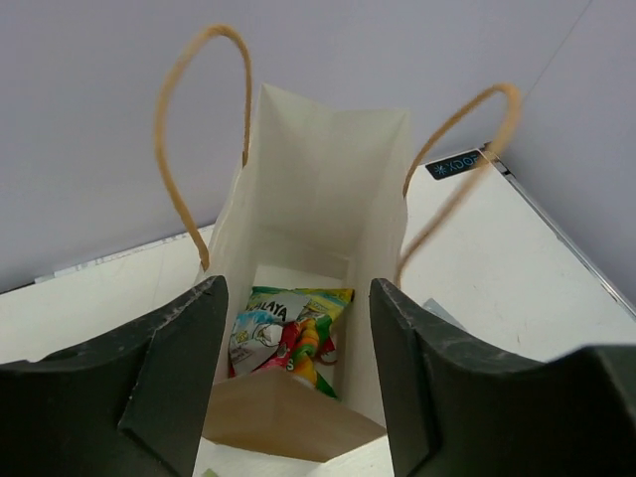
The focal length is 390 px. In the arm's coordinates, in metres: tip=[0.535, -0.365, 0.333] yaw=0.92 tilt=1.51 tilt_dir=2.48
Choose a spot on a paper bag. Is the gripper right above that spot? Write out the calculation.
Paper bag: pixel (312, 216)
Going straight down, the gripper lands at: (271, 432)
Offset right in the picture ≈ 0.026 m
Offset up in the picture ≈ 0.173 m
Picture right, in the arm's axes = (cos(yaw), sin(yaw)) = (cos(0.92), sin(0.92)) = (0.606, 0.796)
Picture up, in the arm's axes = (-sin(yaw), cos(yaw)) = (-0.796, 0.606)
Move = offset right * picture right + offset up * picture up = 0.026 * (0.606, 0.796) + 0.173 * (-0.796, 0.606) = (-0.122, 0.126) m
New position = tip + move = (0.535, -0.365) + (-0.122, 0.126) = (0.413, -0.239) m
Distance to move = sqrt((-0.122)^2 + 0.126^2) = 0.175 m
Lined up (within 0.02 m)? 0.175 >= 0.02, so no
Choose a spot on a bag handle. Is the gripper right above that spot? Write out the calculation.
Bag handle: pixel (171, 81)
Going straight down, the gripper lands at: (271, 432)
Offset right in the picture ≈ -0.108 m
Offset up in the picture ≈ 0.234 m
Picture right, in the arm's axes = (cos(yaw), sin(yaw)) = (cos(0.92), sin(0.92)) = (0.606, 0.796)
Picture up, in the arm's axes = (-sin(yaw), cos(yaw)) = (-0.796, 0.606)
Move = offset right * picture right + offset up * picture up = -0.108 * (0.606, 0.796) + 0.234 * (-0.796, 0.606) = (-0.252, 0.056) m
New position = tip + move = (0.535, -0.365) + (-0.252, 0.056) = (0.283, -0.309) m
Distance to move = sqrt((-0.252)^2 + 0.056^2) = 0.258 m
Lined up (within 0.02 m)? 0.258 >= 0.02, so no
